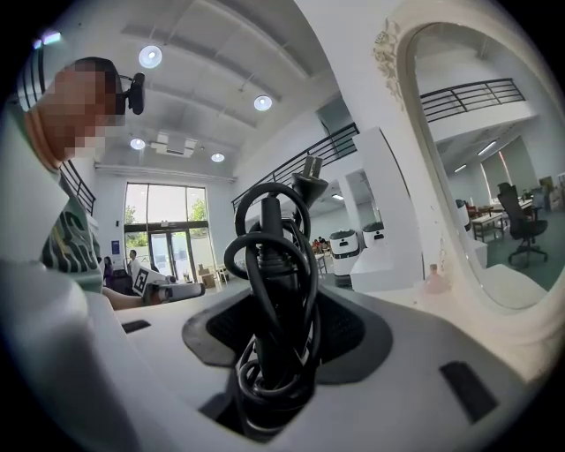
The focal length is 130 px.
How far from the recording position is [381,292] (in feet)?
2.022

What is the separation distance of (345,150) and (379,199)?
3.041m

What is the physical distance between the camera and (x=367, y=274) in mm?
1005

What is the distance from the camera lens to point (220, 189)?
6411 mm

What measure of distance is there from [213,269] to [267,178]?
15.418 ft

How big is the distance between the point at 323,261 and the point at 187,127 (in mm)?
7114

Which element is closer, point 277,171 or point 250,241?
point 250,241

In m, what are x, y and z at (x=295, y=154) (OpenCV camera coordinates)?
(0.312, -2.273, 4.229)

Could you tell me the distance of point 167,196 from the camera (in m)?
4.672

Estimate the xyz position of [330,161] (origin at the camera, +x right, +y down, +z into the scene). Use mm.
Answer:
(1274, -1744, 3518)

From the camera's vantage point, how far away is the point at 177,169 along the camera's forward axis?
181.52 inches

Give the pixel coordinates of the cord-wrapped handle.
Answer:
[274,292]

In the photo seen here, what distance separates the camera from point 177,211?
492.9cm

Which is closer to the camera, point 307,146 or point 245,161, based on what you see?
point 307,146

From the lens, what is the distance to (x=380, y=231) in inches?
79.22

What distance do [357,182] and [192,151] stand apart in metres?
6.213

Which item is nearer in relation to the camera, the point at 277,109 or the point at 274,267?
the point at 274,267

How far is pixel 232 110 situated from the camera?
13.126ft
